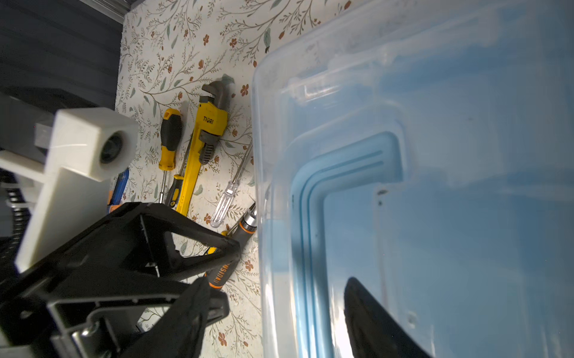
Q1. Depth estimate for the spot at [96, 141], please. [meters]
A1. 0.096

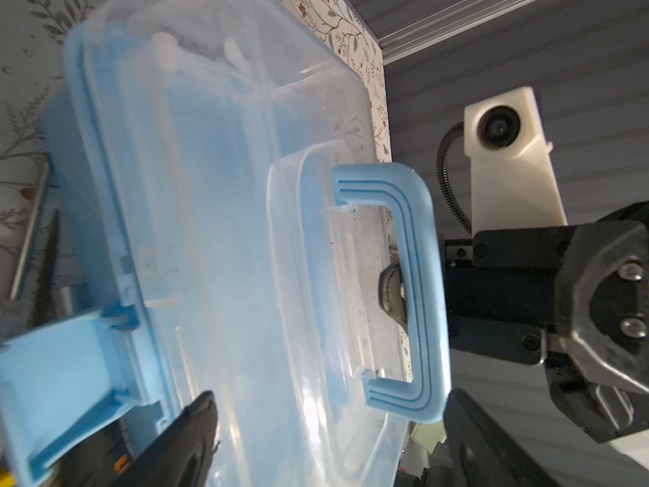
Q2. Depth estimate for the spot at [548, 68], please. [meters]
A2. 0.522

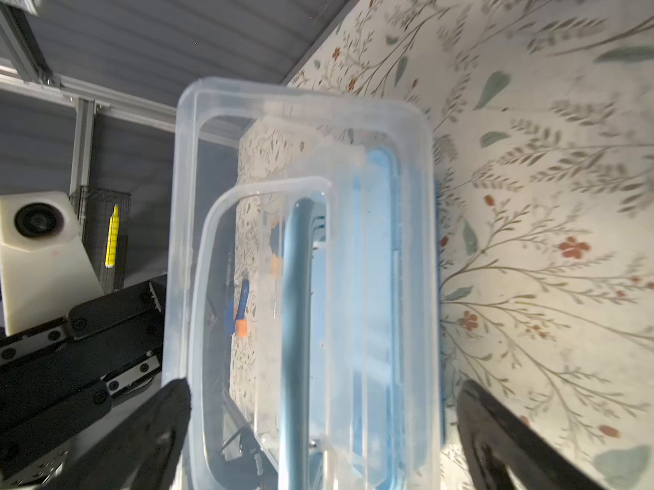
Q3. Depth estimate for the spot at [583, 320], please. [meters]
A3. 0.178

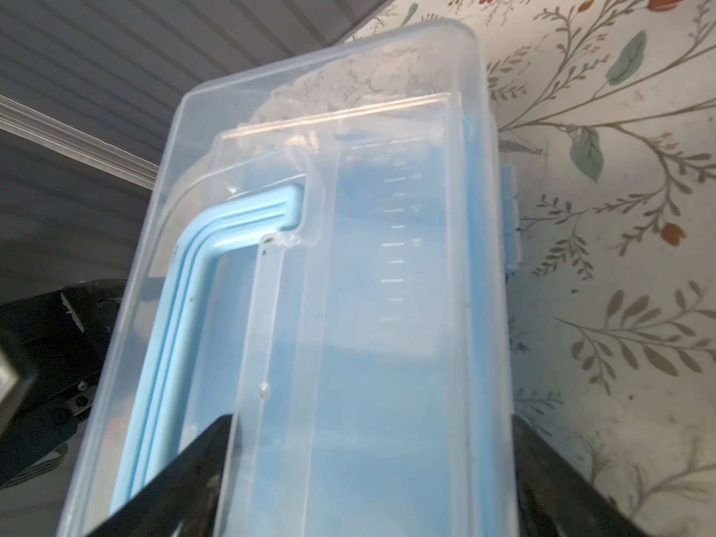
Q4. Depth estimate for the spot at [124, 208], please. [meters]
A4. 0.752

